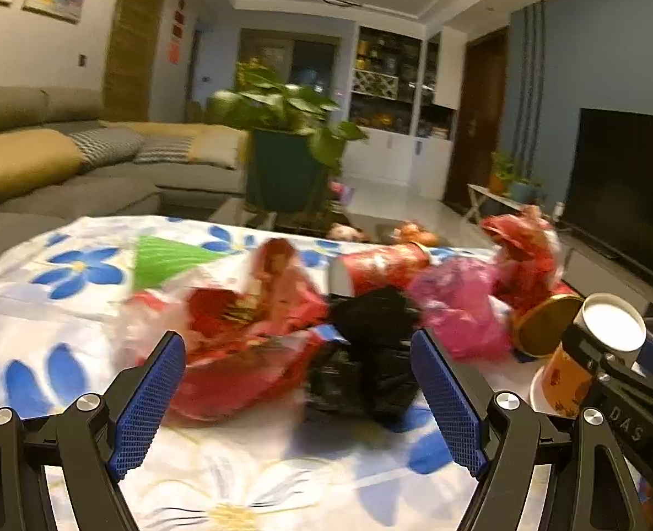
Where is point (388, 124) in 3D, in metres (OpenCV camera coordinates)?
(0.969, -2.102, 4.707)

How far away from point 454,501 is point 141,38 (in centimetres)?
371.0

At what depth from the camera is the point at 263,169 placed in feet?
1.978

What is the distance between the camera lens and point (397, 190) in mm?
4493

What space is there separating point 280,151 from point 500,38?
3.940m

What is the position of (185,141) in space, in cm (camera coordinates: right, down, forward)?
(-89.1, -79.1, 191.0)

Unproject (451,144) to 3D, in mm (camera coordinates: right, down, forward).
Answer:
(1775, -1662, 4254)

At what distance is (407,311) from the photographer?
18.4 cm

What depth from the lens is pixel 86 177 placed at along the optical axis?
131.0cm

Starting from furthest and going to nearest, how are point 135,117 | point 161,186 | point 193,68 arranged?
1. point 193,68
2. point 135,117
3. point 161,186

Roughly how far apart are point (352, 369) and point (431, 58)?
5208 mm

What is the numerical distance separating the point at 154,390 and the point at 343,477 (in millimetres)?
122

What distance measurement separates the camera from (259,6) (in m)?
3.760

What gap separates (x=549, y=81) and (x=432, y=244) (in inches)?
103.71

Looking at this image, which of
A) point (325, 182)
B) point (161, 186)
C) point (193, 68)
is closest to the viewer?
point (325, 182)

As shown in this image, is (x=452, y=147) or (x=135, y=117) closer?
(x=135, y=117)

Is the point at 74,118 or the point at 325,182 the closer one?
the point at 325,182

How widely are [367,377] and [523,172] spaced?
3235 millimetres

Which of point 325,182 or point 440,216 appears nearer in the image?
point 325,182

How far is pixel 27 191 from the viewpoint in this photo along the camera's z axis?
38.38 inches

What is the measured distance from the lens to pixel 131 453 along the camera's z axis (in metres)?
0.065

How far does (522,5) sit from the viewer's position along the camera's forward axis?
2.187m

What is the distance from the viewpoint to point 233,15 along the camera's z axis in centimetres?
390.1
